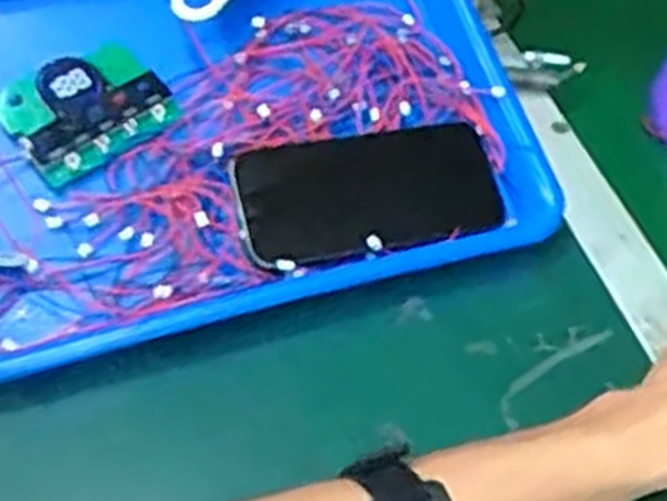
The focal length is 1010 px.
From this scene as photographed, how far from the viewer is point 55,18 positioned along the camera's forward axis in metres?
0.615

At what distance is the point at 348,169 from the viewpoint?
559 millimetres

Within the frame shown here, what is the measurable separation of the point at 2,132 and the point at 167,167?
8.9cm

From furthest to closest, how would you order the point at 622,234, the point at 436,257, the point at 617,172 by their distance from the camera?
the point at 617,172, the point at 622,234, the point at 436,257

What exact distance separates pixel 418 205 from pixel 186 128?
13.7 cm

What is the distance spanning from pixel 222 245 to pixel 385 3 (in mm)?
197

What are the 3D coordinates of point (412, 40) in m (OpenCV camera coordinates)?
(0.048, -0.128, 0.610)

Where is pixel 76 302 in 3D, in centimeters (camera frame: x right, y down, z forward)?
(-12.8, 2.6, 51.9)

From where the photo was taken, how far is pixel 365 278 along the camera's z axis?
0.523m

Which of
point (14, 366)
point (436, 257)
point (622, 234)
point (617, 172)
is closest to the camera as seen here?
point (14, 366)

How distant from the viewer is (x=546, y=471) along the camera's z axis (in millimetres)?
389

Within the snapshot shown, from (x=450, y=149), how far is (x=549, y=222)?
0.069 m

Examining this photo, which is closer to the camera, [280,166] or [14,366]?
[14,366]

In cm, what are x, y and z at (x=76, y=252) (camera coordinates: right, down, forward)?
(-13.2, 0.1, 53.5)

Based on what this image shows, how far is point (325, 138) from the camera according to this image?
57.4 cm

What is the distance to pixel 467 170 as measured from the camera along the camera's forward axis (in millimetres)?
558

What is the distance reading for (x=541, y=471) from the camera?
0.389m

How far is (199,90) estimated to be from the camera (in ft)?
1.906

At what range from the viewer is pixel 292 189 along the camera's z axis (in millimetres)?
555

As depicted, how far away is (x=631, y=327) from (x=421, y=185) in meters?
0.136

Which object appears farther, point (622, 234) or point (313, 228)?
point (622, 234)

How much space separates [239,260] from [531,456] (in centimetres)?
20.7

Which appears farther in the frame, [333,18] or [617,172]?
[617,172]
